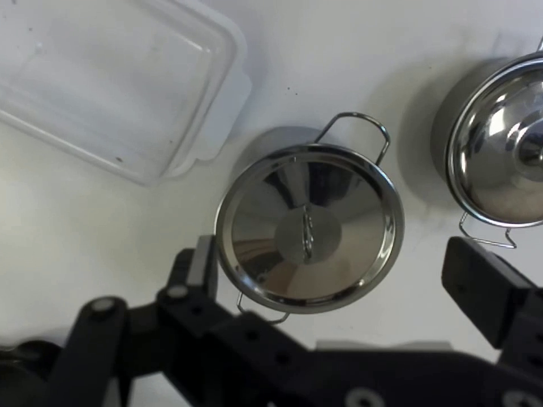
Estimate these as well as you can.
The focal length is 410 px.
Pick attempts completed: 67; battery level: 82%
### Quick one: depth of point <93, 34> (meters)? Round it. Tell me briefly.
Looks like 0.25 m.

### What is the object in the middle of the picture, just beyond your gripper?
A silver metal pot with a lid

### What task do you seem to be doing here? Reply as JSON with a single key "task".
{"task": "handling kitchenware on a white surface, possibly reaching for the lidded metal pot"}

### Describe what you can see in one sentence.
Two shiny lidded metal pots and a clear plastic container sit on a white surface, with a black gripper along the bottom of the view.

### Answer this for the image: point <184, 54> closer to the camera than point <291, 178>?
no

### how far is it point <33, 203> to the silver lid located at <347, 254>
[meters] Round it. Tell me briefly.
Straight line: 0.22 m.

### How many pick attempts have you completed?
67 pick attempts

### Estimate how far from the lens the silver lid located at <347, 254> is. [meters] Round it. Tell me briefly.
About 0.22 m from the camera.

